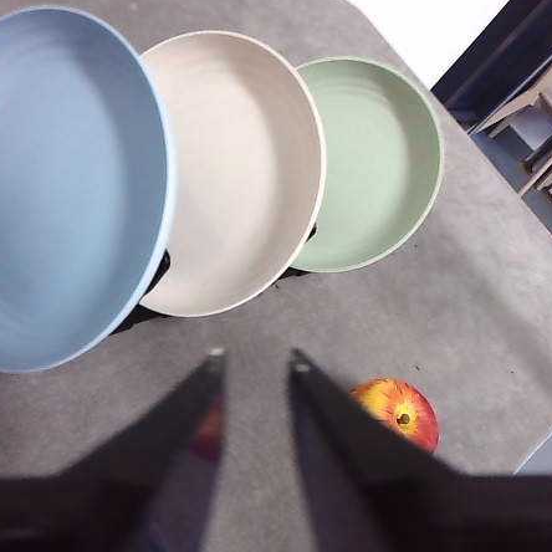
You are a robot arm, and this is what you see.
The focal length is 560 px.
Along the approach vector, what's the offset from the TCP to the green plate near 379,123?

42.3 cm

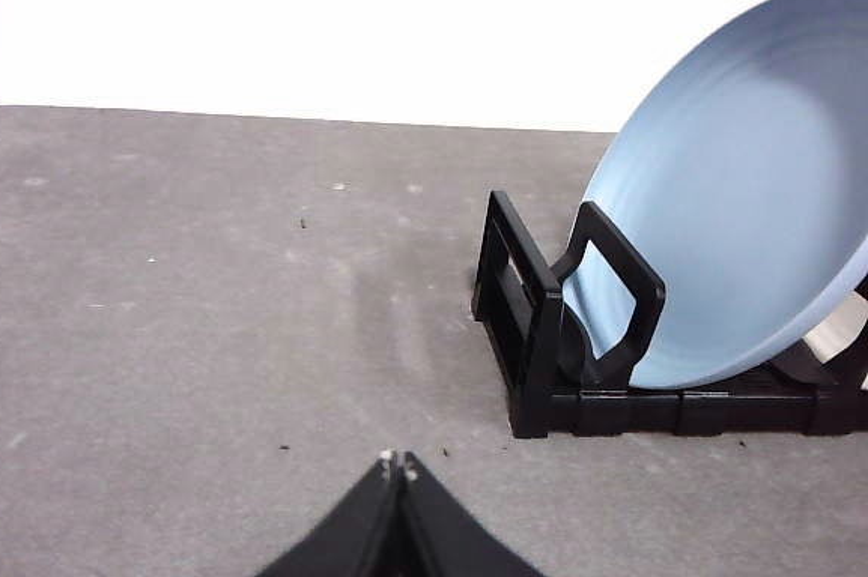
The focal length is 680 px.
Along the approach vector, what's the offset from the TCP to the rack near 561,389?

17.8 cm

